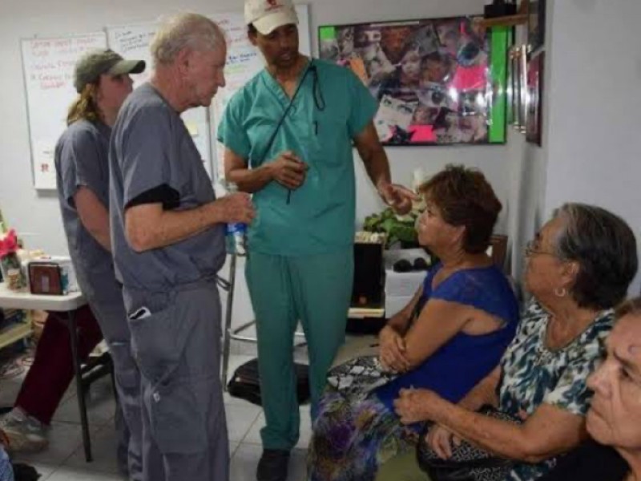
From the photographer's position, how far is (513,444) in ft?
3.96

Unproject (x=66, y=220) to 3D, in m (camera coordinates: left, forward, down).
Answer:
(0.88, 2.03, -0.07)

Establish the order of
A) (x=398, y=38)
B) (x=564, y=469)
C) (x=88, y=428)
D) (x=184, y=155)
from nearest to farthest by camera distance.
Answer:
(x=564, y=469)
(x=184, y=155)
(x=88, y=428)
(x=398, y=38)

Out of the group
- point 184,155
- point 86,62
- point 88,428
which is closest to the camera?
point 184,155

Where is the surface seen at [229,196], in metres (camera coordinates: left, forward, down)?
(0.24, 1.53, -0.11)

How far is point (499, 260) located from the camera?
8.59ft

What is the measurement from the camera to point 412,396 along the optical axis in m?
1.47

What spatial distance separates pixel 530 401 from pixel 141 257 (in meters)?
1.01

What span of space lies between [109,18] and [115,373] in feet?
7.02

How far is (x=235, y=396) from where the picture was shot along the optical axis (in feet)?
9.45

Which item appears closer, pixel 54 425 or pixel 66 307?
pixel 66 307

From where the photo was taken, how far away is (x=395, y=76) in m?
2.94

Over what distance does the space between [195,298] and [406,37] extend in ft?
6.34

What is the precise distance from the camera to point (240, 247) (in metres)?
2.84

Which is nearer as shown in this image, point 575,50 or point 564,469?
point 564,469

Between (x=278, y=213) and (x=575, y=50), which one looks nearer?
(x=575, y=50)

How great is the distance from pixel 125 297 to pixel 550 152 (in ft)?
4.04

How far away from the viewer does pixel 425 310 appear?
1.57 m

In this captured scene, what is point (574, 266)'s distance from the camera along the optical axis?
4.07 ft

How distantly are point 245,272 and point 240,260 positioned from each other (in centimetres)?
120

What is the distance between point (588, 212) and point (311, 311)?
1075mm

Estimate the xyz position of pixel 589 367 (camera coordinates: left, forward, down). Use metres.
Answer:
(-0.52, 1.13, 0.25)

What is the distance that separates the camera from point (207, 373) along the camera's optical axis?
62.4 inches
